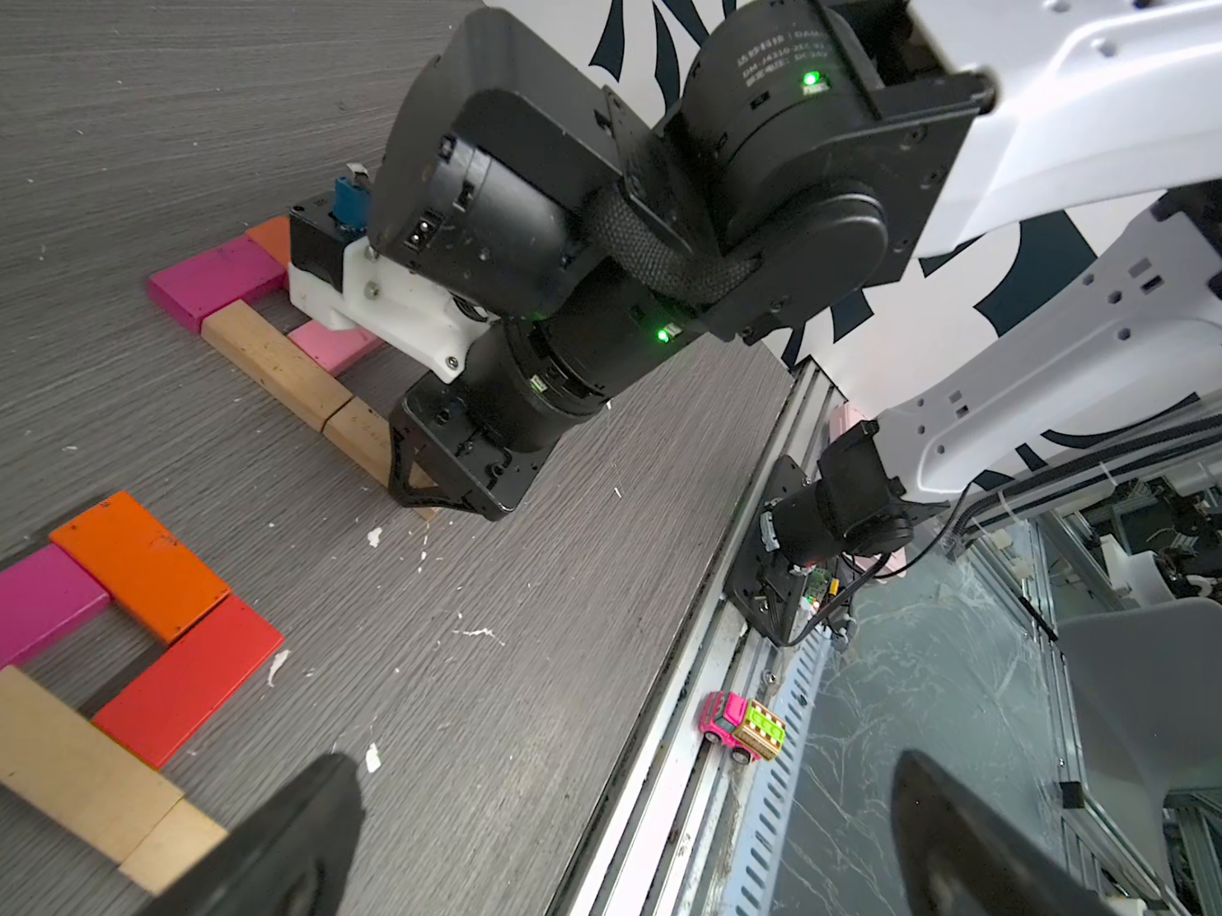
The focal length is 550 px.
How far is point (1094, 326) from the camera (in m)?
0.304
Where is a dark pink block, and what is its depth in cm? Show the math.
Pixel: (236, 273)
Edge pixels: (164, 310), (268, 253)
Apparent size = √((268 - 164)² + (310 - 253)²) = 119 px
True size ≈ 6.3 cm
Depth = focal length × true size / apparent size = 550 × 6.3 / 119 = 29.1 cm
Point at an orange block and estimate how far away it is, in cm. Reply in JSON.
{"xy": [160, 581], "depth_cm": 23.3}
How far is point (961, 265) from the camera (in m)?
0.615
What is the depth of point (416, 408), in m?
0.236
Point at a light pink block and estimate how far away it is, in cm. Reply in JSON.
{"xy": [335, 348], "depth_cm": 32.7}
